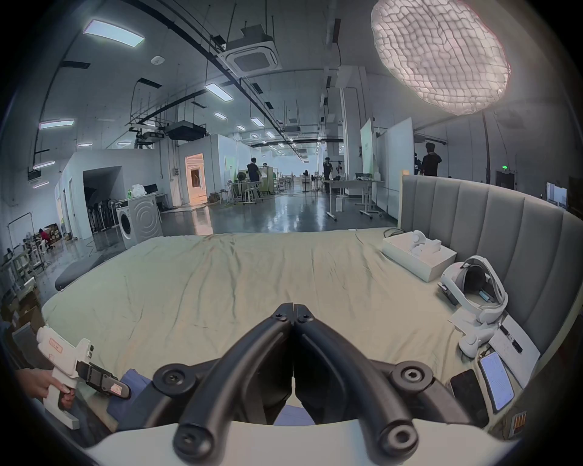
What is the distance between the camera and the surface at <359, 293>? Answer in cm.
=> 48
Which one is more in the foreground, the surface at <261, 335> or the surface at <310, 117>?
=> surface at <261, 335>
Tell me the distance from the camera to the surface at <369, 322>. Answer in cm.
=> 37
